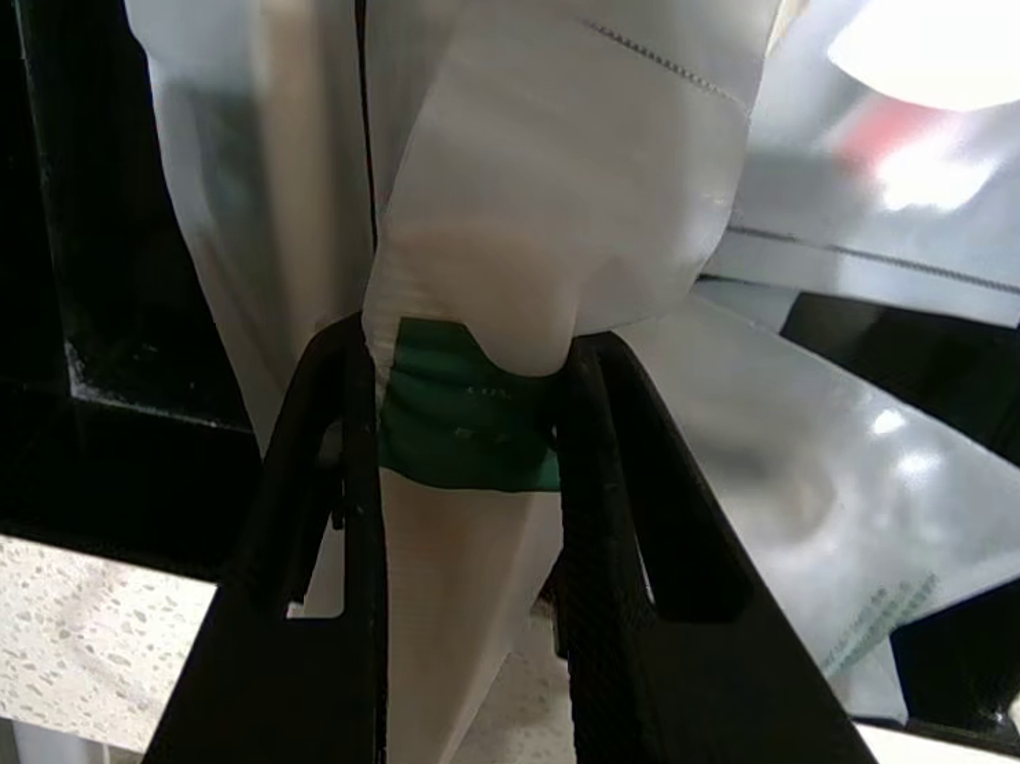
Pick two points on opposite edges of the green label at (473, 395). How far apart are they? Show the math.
Actual size ≈ 2.2 cm
Edges: (466, 489), (478, 345)
Size in pixels = sqrt((478 - 466)^2 + (489 - 345)^2) = 144 px
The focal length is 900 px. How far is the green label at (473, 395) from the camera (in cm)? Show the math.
Distance from the camera = focal length * actual size / size in pixels = 900 * 2.2 / 144 = 13.8 cm
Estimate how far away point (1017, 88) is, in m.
0.124
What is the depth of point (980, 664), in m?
0.161
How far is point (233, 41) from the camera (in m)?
0.148
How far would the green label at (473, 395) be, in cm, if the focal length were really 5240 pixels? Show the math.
Distance from the camera = focal length * actual size / size in pixels = 5240 * 2.2 / 144 = 80.1 cm
